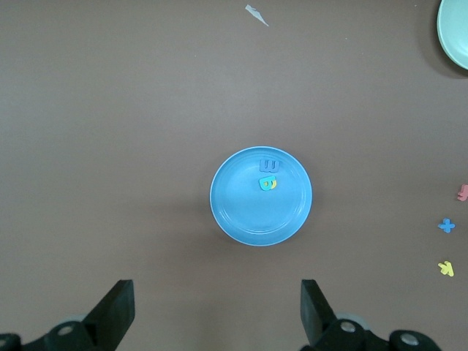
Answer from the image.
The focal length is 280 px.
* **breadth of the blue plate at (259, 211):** 20 cm
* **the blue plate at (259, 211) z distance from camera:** 57 cm
